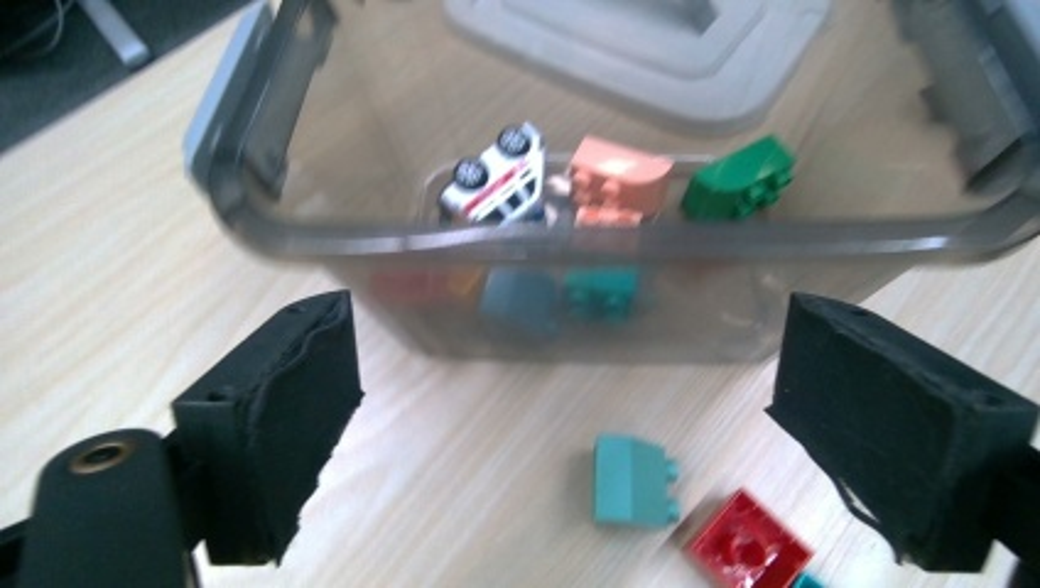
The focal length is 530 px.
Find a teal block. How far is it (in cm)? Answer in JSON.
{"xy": [597, 287], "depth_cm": 17.3}
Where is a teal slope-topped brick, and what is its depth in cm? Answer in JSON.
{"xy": [634, 474], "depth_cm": 20.4}
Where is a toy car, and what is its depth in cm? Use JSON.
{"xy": [491, 192], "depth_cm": 25.8}
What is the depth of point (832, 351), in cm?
8.2
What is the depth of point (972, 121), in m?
0.160
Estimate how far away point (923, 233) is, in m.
0.131
